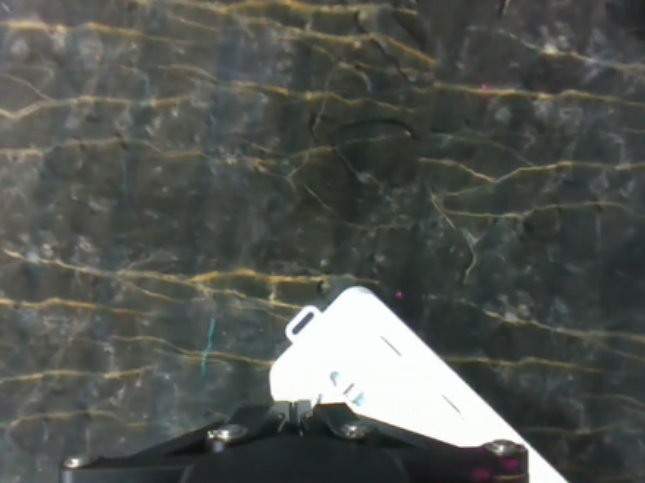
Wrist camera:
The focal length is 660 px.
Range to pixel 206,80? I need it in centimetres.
33.8 centimetres
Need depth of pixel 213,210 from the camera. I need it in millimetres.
341 millimetres
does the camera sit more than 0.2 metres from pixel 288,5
yes
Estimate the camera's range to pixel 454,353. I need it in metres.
0.353 metres
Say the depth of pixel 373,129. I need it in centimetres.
34.4 centimetres
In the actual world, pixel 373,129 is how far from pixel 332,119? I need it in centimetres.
2.2 centimetres
